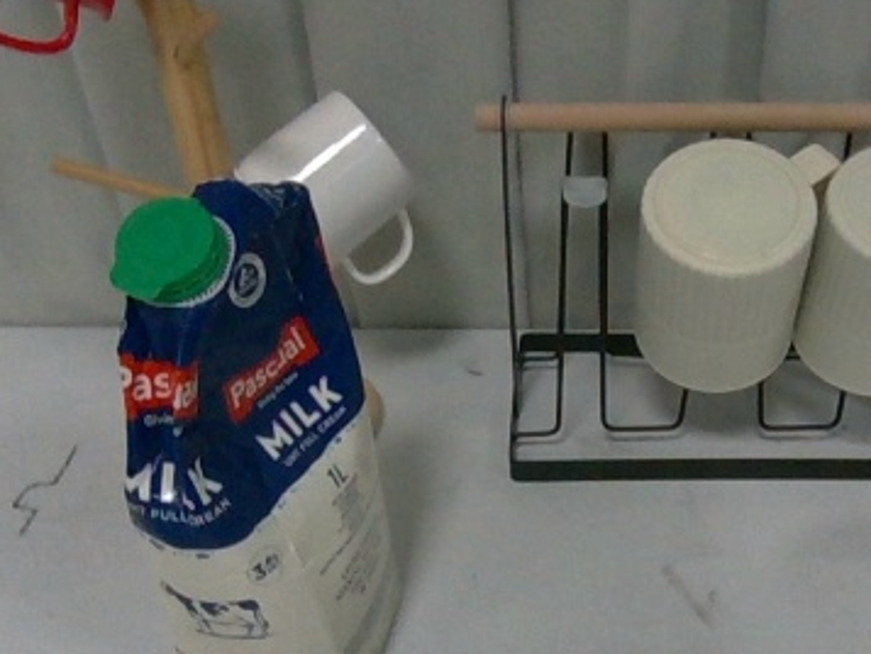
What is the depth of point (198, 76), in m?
0.42
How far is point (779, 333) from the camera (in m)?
0.45
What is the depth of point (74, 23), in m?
0.38
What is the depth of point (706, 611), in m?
0.44
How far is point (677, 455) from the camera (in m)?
0.53
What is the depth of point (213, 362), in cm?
29.6
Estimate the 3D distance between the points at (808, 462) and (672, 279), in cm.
15.0
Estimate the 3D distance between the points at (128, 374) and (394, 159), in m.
0.22
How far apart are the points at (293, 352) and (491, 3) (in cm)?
24.5
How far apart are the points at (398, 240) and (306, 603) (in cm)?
23.4
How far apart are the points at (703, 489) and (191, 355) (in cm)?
29.1
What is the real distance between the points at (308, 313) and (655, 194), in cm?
16.3
